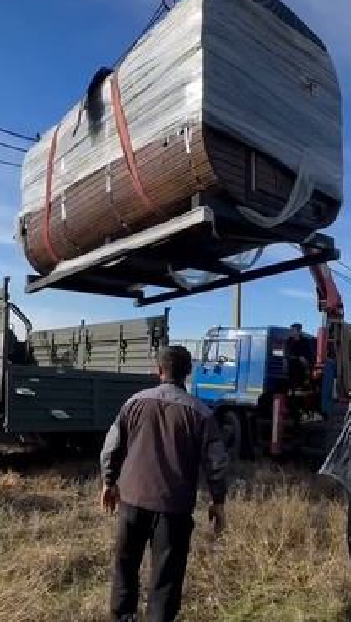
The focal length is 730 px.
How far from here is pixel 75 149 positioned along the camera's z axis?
5.33 m

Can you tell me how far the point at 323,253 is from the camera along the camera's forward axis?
528 centimetres

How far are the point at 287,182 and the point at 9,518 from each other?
3721 mm

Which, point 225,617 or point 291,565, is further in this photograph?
point 291,565

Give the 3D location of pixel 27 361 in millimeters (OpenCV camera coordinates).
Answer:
(-1924, 666, 9610)

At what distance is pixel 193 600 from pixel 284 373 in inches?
354

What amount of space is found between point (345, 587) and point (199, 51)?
11.2 feet

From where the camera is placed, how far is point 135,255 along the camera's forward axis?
5.31m

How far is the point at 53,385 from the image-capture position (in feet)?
28.8

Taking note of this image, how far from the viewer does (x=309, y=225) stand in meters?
4.97

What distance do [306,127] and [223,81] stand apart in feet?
2.75

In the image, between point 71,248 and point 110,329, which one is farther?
point 110,329

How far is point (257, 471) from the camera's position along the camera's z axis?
33.4ft

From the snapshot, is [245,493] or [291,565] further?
[245,493]

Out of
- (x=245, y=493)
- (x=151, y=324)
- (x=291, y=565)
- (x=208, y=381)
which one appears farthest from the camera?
(x=208, y=381)

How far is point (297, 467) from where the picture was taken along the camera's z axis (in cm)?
1217

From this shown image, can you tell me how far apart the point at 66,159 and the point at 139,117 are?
0.98m

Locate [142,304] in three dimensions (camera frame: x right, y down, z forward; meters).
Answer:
(-0.30, -0.06, 6.81)

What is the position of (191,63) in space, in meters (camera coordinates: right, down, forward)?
(0.09, -1.38, 4.25)

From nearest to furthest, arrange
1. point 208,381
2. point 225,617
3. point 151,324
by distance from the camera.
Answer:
point 225,617 → point 151,324 → point 208,381

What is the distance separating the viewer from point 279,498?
698 cm

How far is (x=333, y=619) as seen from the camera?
4.21m

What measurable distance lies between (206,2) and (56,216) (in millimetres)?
1942
